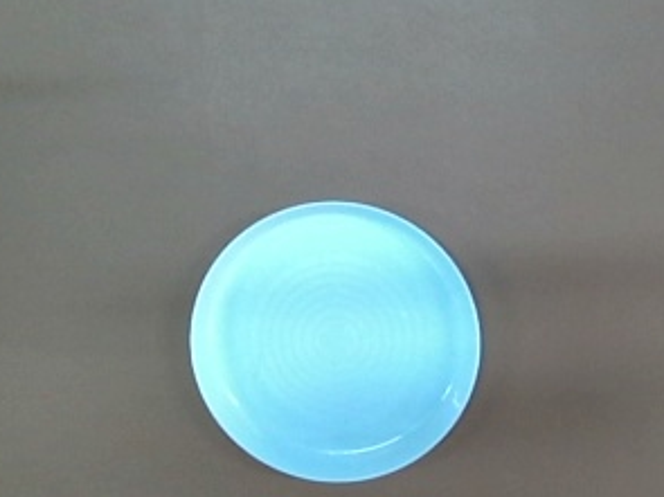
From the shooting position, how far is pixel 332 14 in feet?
1.77

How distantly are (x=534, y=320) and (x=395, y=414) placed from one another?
11.1 cm

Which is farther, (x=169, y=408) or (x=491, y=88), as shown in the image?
(x=169, y=408)

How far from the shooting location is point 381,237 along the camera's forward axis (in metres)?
0.55

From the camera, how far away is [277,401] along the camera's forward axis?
57.5 centimetres

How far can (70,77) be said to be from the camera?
1.836 ft

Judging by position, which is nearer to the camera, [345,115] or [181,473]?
[345,115]

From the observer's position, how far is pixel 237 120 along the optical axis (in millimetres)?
554

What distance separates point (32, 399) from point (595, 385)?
0.38 meters

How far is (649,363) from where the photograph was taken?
0.55 metres

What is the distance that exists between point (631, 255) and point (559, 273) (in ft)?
0.15

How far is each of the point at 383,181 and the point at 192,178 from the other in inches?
4.73

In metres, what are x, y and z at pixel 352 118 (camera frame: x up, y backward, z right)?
(0.080, -0.548, 0.014)

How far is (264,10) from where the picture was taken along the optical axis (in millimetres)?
543

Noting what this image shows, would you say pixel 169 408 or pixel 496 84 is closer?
pixel 496 84

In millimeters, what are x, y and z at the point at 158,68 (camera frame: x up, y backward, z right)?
(109, -554, -105)

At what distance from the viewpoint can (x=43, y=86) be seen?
1.844ft

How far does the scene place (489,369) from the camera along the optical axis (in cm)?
56.2

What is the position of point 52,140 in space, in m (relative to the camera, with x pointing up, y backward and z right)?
(0.066, -0.566, -0.173)

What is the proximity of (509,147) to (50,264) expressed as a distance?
302 mm

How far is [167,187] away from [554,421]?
0.963ft
